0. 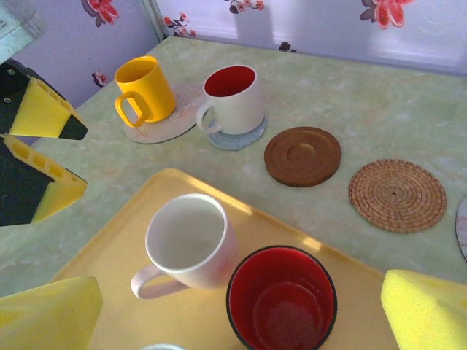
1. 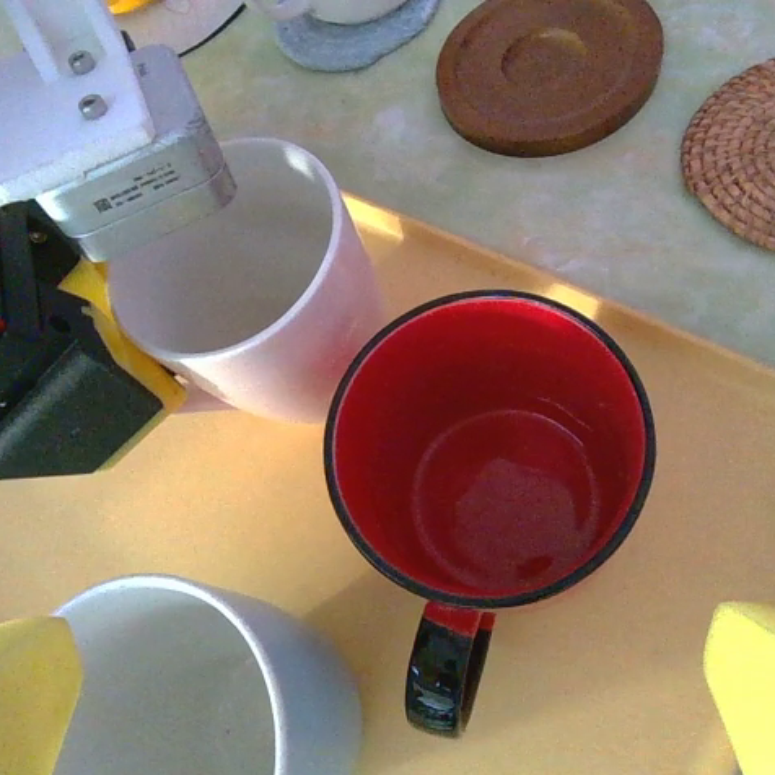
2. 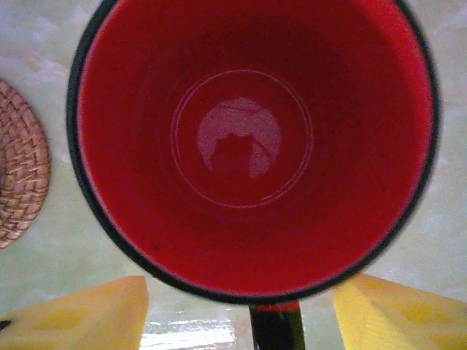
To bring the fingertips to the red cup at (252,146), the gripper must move 0.7 cm to the right, 2.4 cm up and 7.0 cm forward.
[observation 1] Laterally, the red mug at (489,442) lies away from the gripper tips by 4.1 cm to the right.
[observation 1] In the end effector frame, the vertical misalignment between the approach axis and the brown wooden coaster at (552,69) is 8.7 cm up.
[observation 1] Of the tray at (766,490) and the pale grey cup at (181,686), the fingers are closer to the pale grey cup.
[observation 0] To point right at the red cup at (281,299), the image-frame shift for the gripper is down.
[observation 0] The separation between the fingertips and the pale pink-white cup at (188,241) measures 24.6 cm.
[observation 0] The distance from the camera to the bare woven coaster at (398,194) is 34.7 cm.
